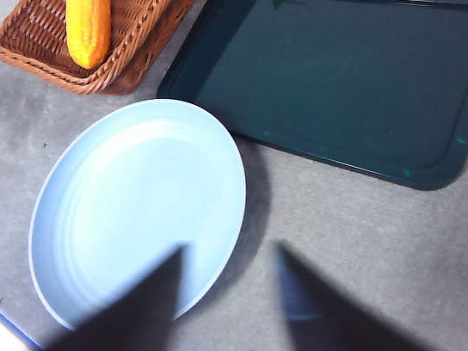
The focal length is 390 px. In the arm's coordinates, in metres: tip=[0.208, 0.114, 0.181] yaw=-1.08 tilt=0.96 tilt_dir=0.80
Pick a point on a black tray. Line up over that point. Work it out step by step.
Black tray: at (351, 74)
Spot straight below the gripper: (326, 320)
Gap right in the picture ≈ 0.045 m
Gap up in the picture ≈ 0.182 m
Picture right, in the arm's axes = (cos(yaw), sin(yaw)) = (cos(-1.08), sin(-1.08)) = (0.471, -0.882)
Picture up, in the arm's axes = (-sin(yaw), cos(yaw)) = (0.882, 0.471)
Move = gap right · picture right + gap up · picture up = 0.045 · (0.471, -0.882) + 0.182 · (0.882, 0.471) = (0.182, 0.046) m
Goal = tip + move = (0.208, 0.114) + (0.182, 0.046) = (0.390, 0.160) m
Length of the move = √(0.182² + 0.046²) = 0.188 m
Lined up before the move (within 0.02 m)? 0.188 ≥ 0.02, so no
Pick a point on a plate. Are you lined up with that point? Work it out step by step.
Plate: at (135, 204)
Spot straight below the gripper: (326, 320)
Gap right in the picture ≈ -0.155 m
Gap up in the picture ≈ 0.102 m
Picture right, in the arm's axes = (cos(yaw), sin(yaw)) = (cos(-1.08), sin(-1.08)) = (0.471, -0.882)
Picture up, in the arm's axes = (-sin(yaw), cos(yaw)) = (0.882, 0.471)
Move = gap right · picture right + gap up · picture up = -0.155 · (0.471, -0.882) + 0.102 · (0.882, 0.471) = (0.017, 0.185) m
Goal = tip + move = (0.208, 0.114) + (0.017, 0.185) = (0.225, 0.299) m
Length of the move = √(0.017² + 0.185²) = 0.186 m
Lined up (within 0.02 m)? 0.186 ≥ 0.02, so no
